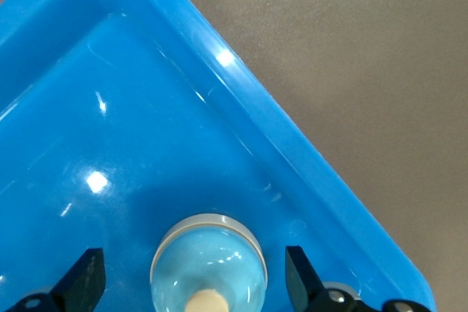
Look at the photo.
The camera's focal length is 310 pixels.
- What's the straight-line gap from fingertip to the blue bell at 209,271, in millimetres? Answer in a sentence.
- The gap between the jaw tips and the blue bell at 209,271 is about 21 millimetres.
